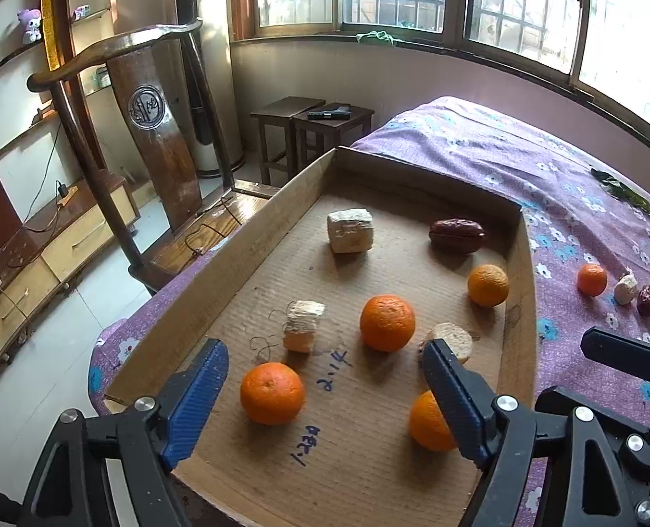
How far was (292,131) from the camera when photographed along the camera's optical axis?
136.1cm

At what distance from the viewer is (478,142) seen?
0.438 m

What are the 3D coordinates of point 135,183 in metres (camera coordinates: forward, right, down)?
(1.559, -1.208, -0.509)

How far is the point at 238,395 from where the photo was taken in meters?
0.155

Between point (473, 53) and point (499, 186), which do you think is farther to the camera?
point (473, 53)

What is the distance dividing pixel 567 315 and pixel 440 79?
133.4 cm

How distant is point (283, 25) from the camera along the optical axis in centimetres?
139.8

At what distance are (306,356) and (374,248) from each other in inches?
4.30

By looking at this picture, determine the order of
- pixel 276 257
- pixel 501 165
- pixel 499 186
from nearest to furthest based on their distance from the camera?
1. pixel 276 257
2. pixel 499 186
3. pixel 501 165

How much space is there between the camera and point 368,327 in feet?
0.548

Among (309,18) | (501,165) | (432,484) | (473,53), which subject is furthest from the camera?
(309,18)

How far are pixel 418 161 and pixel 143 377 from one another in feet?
1.253

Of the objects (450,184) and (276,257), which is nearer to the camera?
(276,257)

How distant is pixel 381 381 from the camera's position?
0.536ft

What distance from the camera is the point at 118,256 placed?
1.319 meters

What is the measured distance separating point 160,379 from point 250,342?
0.065 meters

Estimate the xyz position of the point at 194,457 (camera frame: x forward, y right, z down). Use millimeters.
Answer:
(128, -73, 109)

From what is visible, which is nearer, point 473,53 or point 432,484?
point 432,484

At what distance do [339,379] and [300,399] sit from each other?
1.24 inches

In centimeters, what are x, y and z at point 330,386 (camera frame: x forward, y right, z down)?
(16.1, 0.3, 7.1)

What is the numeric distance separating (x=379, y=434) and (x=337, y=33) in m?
1.761

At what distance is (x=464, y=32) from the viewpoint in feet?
3.236

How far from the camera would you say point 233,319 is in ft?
0.632
